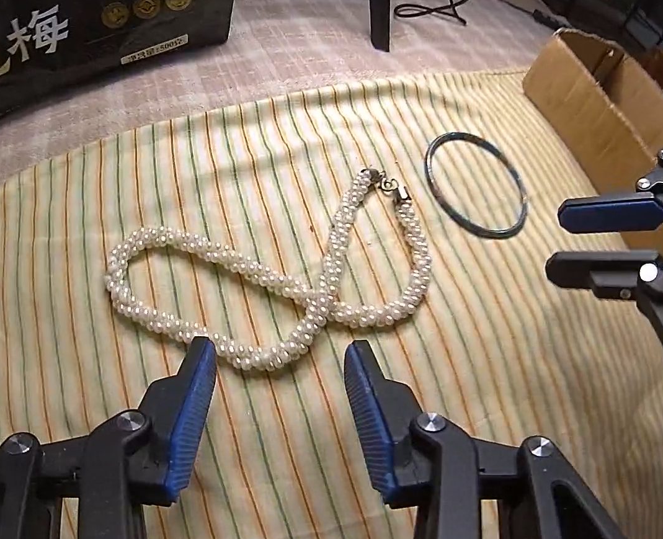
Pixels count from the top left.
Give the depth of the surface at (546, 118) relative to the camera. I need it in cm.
Roughly 25.6 centimetres from the viewpoint.
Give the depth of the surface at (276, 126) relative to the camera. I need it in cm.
About 19.2 centimetres.
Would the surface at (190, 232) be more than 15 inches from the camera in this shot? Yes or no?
no
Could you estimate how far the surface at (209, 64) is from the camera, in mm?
Roughly 212 millimetres.
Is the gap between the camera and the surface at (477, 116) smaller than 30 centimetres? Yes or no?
yes
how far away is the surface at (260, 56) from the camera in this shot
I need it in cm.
22.2 centimetres or so.
